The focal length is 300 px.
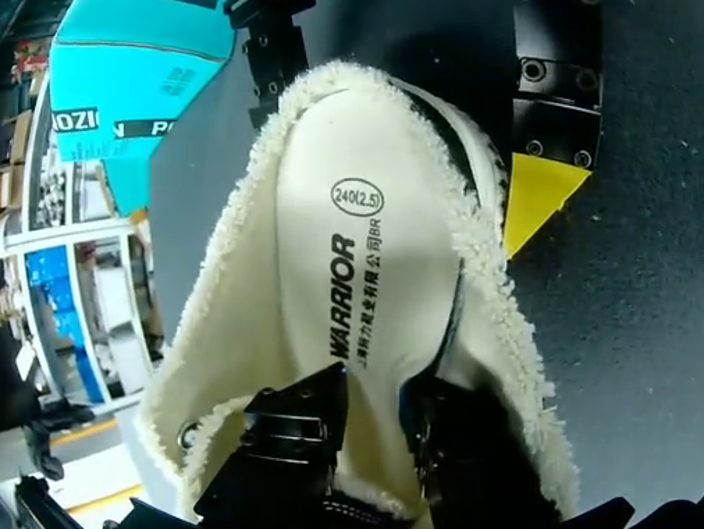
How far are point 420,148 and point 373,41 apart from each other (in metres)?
0.08

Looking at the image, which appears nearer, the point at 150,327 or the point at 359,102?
the point at 359,102

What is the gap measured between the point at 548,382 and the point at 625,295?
1.57 inches

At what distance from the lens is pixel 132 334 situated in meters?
1.65

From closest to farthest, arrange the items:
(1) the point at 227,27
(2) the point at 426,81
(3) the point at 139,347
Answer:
(2) the point at 426,81, (1) the point at 227,27, (3) the point at 139,347

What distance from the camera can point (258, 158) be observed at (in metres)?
0.09

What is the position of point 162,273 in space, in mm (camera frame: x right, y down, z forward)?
(-261, 13, 344)

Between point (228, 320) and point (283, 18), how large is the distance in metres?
0.11

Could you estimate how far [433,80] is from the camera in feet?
0.30

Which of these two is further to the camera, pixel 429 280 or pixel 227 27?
pixel 227 27

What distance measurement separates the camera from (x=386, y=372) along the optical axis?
3.80 inches

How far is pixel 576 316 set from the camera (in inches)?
2.86

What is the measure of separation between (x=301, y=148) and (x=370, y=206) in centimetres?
2.9

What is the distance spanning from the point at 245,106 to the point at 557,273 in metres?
0.20

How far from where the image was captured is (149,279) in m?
1.81

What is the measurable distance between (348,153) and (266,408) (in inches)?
2.94

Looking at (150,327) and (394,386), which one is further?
(150,327)

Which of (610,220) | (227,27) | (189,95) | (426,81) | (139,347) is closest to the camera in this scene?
(610,220)

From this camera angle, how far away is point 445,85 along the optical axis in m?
0.09

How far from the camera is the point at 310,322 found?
10.6 centimetres

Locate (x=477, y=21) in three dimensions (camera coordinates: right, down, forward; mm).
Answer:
(45, -91, 74)

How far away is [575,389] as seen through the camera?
0.241 feet

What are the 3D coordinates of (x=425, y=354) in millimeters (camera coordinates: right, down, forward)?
(23, 28, 88)
